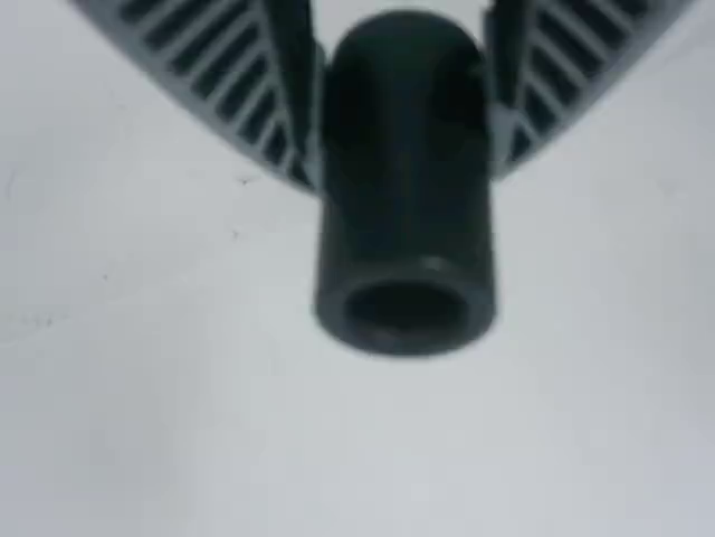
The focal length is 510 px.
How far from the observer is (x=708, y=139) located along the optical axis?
0.723ft
